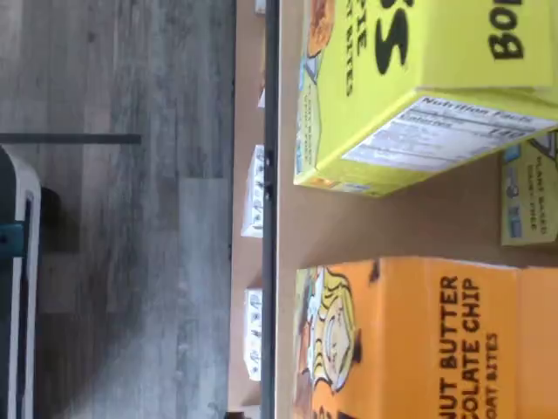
Q: Depth ordering question: pixel (x=178, y=121) in front of pixel (x=357, y=253) relative to the camera? Write 1 for yes and 0 for no.
A: 0
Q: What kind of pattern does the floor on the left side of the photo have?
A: Wood-grain planks
Q: Let me know the depth of the point at pixel (x=418, y=341). Measure in cm.
A: The point at pixel (x=418, y=341) sits about 12.8 cm away.
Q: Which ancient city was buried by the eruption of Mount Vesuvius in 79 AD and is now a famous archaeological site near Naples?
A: The city was Pompeii.
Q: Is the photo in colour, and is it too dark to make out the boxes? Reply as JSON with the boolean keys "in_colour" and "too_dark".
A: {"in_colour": true, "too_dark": false}
Q: What's the camera's distance to the lime-green carton at pixel (x=418, y=78)? Measure in cm.
A: 13.5 cm or so.
Q: How far away from the viewer does the point at pixel (x=350, y=226) sit? Measure in cm.
A: The camera is 28.3 cm from the point at pixel (x=350, y=226).
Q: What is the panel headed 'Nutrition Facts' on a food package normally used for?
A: Showing nutritional content
